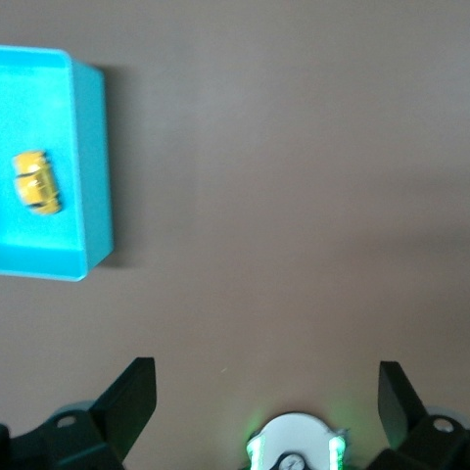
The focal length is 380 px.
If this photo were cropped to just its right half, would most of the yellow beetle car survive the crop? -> No
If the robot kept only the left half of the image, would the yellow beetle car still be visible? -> Yes
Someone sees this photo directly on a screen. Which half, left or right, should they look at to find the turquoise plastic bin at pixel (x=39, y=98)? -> Left
